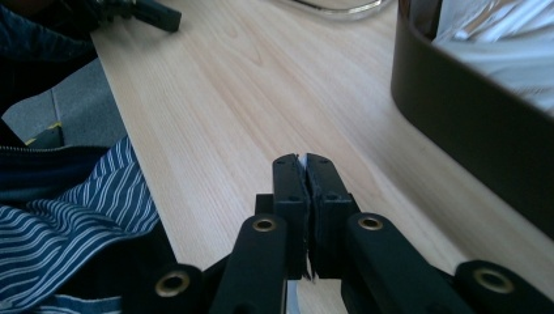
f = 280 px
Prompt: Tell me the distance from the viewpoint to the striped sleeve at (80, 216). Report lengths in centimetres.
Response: About 23.6 cm.

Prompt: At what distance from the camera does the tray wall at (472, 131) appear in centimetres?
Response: It's about 13.1 cm away.

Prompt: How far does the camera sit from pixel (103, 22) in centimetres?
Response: About 33.2 cm from the camera.

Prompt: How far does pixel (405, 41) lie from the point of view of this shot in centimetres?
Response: The camera is 13.4 cm from pixel (405, 41).

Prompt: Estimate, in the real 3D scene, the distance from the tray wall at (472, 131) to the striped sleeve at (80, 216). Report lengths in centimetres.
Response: They're about 28.3 cm apart.

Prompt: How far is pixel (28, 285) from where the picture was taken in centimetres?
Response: Its depth is about 20.3 cm.

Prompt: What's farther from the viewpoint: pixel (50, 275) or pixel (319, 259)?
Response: It would be pixel (50, 275).

